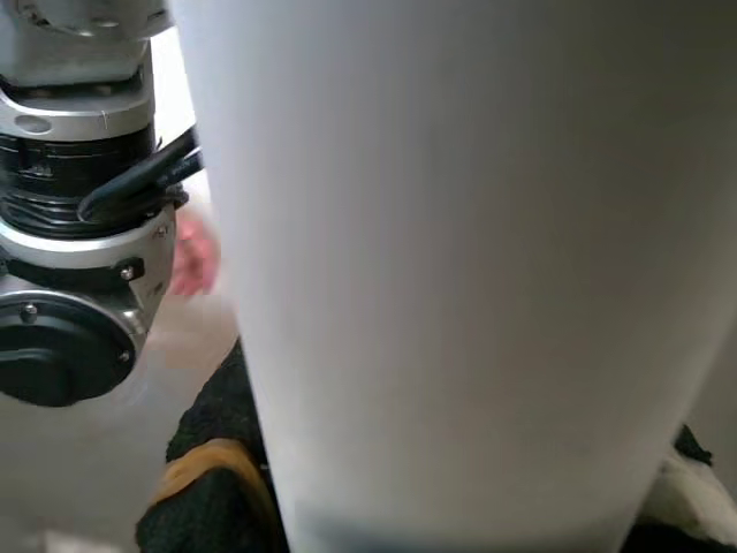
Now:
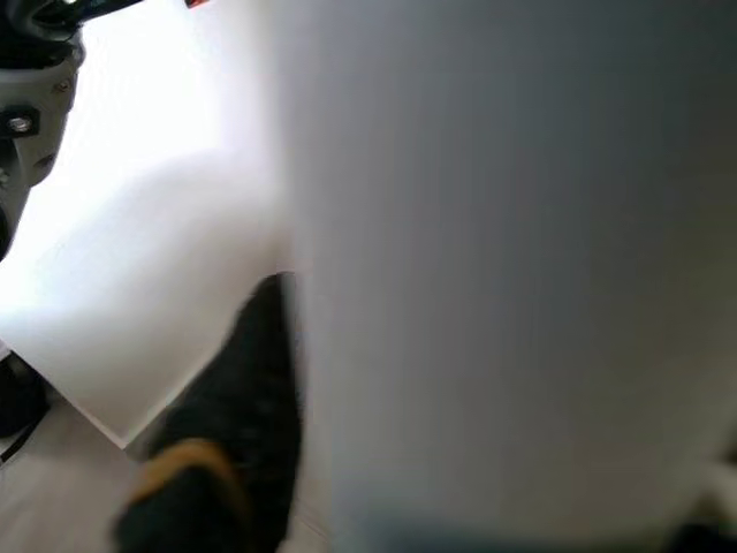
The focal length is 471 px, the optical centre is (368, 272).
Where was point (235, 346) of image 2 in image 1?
on the gripper
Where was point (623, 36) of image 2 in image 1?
out of view
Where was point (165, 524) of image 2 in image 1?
on the gripper
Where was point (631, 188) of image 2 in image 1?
out of view
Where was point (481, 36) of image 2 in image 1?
out of view
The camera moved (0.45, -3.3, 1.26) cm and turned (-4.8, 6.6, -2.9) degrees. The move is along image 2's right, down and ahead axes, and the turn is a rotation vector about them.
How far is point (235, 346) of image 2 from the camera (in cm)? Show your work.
Match in image 1: it moves with the camera, so can't triangulate
Depth by eye ≈ 6.6 cm
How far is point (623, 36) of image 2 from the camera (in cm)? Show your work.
Match in image 1: out of view, so can't triangulate
Depth by eye ≈ 3.3 cm
